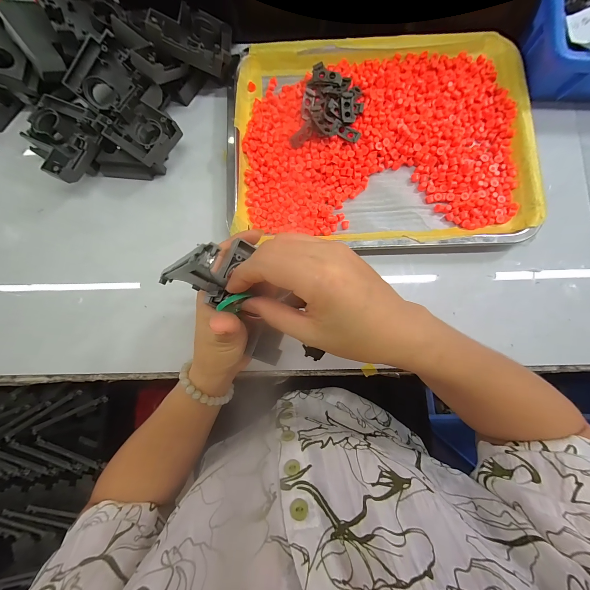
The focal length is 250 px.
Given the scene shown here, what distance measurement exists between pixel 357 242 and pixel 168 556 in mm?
295

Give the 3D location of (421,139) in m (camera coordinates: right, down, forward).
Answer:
(0.146, -0.180, 0.292)

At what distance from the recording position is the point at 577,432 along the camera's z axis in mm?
204

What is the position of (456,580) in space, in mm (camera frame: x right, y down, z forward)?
(92, 162, 143)

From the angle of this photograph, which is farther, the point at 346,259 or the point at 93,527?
the point at 93,527

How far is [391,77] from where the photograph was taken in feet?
0.994

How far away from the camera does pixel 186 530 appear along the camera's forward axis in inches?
6.79

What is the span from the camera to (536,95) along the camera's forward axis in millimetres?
309

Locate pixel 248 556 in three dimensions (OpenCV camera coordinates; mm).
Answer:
(-30, 170, 164)

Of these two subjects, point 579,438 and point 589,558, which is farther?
point 579,438

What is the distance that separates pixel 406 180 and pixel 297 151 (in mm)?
136

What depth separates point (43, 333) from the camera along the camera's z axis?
30.2 centimetres

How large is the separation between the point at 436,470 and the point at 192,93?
49.4 centimetres

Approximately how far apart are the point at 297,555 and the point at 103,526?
18.2 cm

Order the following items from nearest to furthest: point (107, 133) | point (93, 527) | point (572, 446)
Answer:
point (572, 446) < point (93, 527) < point (107, 133)

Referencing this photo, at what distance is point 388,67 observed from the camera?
307mm

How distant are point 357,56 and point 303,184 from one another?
6.96 inches

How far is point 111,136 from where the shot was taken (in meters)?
0.282

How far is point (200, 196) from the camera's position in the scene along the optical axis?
1.018 feet

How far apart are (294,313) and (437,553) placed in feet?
0.557

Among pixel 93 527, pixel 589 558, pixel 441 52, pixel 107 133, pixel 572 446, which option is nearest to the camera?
pixel 589 558

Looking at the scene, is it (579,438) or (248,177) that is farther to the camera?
(248,177)

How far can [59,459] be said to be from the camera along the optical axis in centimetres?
42.5
